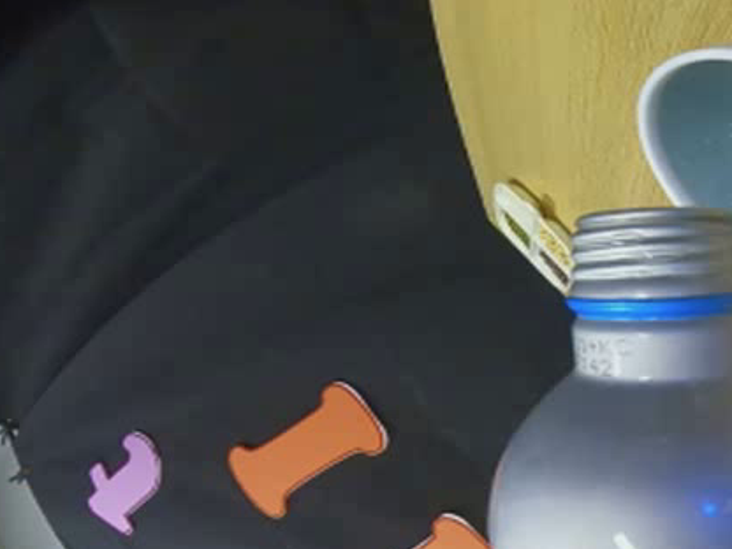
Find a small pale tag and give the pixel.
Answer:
(534, 229)

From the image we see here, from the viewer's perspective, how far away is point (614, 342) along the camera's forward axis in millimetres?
79

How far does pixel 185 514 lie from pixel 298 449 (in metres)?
0.233

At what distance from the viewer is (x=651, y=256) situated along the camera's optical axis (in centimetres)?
7.5

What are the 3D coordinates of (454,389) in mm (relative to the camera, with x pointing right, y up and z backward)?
(111, -165, -709)

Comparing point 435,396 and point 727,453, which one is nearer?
point 727,453

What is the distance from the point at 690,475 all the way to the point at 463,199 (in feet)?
2.380

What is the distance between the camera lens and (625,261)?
3.06 inches

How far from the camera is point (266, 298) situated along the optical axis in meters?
0.808

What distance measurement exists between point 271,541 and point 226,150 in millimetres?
590

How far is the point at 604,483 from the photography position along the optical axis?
69 millimetres

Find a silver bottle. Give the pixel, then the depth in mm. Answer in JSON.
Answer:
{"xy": [671, 497], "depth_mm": 63}

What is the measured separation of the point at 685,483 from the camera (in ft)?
0.206

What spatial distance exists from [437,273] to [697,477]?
2.282 feet

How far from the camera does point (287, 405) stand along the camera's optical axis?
76.3cm

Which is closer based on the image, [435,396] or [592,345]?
[592,345]

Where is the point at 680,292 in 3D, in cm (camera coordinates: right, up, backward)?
(4.4, -0.2, -7.2)

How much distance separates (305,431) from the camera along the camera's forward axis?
2.453 feet
